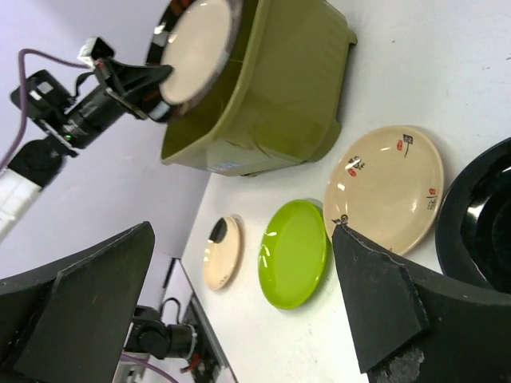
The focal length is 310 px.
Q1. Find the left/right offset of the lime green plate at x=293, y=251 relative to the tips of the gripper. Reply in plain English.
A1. In the left-right direction, the lime green plate at x=293, y=251 is displaced from the claw by 6 centimeters right.

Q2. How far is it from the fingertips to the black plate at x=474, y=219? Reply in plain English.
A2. The black plate at x=474, y=219 is located 20 centimeters from the end effector's fingertips.

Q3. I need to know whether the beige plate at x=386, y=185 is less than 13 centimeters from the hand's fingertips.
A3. No.

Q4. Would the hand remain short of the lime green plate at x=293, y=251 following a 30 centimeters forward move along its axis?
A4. No.

